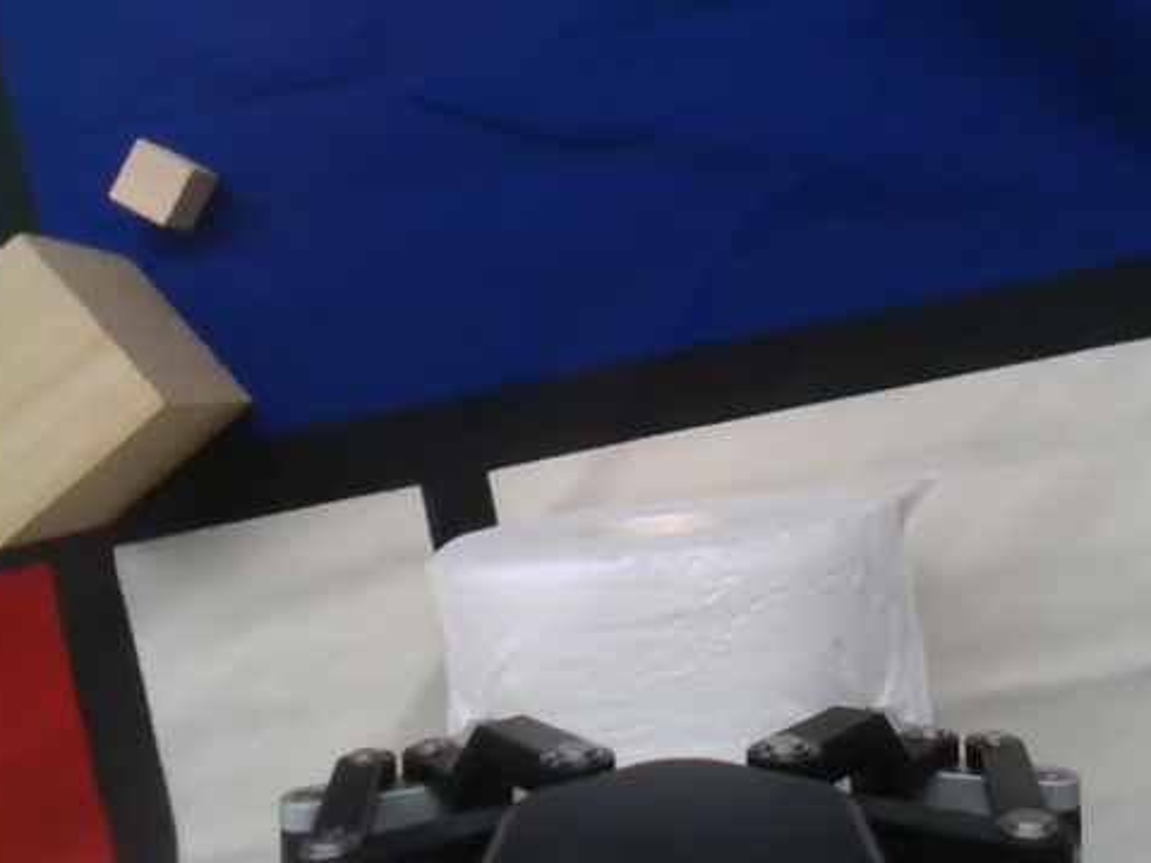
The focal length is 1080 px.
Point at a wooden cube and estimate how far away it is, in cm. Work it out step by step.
Location: (161, 188)
Endpoints: (147, 219), (178, 157)
Apparent size = √((178 - 147)² + (219 - 157)²) = 69 px
Real size ≈ 2.1 cm
Depth = focal length × real size / apparent size = 1080 × 2.1 / 69 = 32.9 cm
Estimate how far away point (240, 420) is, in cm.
34.1
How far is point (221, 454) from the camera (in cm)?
34.1
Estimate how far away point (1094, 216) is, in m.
0.343
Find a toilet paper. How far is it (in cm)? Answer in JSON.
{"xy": [663, 624], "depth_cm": 23.6}
